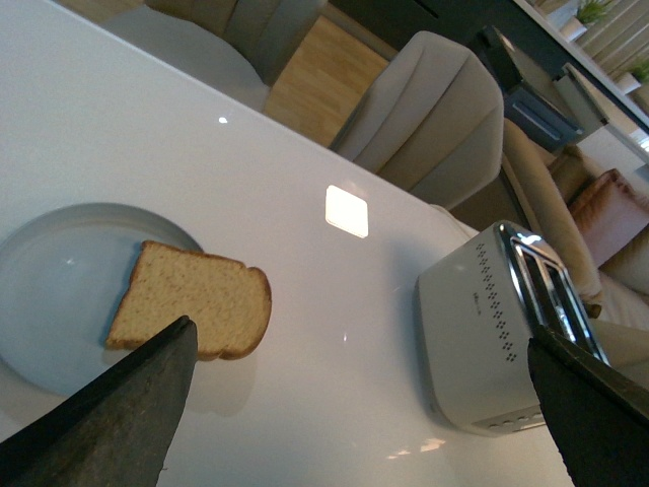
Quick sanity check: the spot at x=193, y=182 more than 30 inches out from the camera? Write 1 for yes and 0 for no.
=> 0
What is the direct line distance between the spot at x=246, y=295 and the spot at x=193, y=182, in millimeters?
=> 201 millimeters
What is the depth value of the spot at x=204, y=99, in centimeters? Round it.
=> 65 centimeters
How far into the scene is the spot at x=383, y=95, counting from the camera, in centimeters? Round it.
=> 107 centimeters
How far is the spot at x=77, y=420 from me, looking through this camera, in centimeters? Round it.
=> 6 centimeters
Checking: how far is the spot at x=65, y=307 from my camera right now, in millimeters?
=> 365 millimeters
